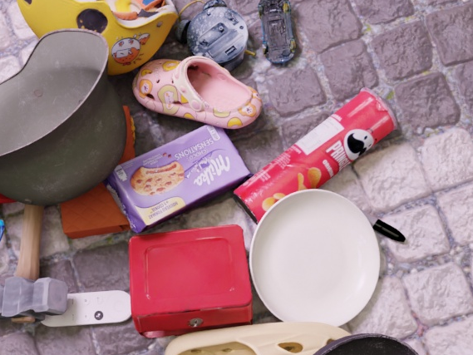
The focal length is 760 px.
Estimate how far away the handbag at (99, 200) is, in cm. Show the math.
Endpoints: (124, 106), (114, 233)
True size ~ 18.0 cm
Size in pixels = sqrt((124 - 114)**2 + (233 - 106)**2) = 127 px
Depth = focal length * true size / size in pixels = 760 * 18.0 / 127 = 107.7 cm
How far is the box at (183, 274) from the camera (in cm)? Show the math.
Endpoints: (130, 281), (251, 281)
True size ~ 15.7 cm
Size in pixels = 251 - 130 = 121 px
Depth = focal length * true size / size in pixels = 760 * 15.7 / 121 = 98.6 cm
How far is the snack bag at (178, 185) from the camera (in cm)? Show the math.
Endpoints: (119, 204), (236, 148)
True size ~ 17.6 cm
Size in pixels = sqrt((236 - 119)**2 + (204 - 148)**2) = 130 px
Depth = focal length * true size / size in pixels = 760 * 17.6 / 130 = 102.9 cm
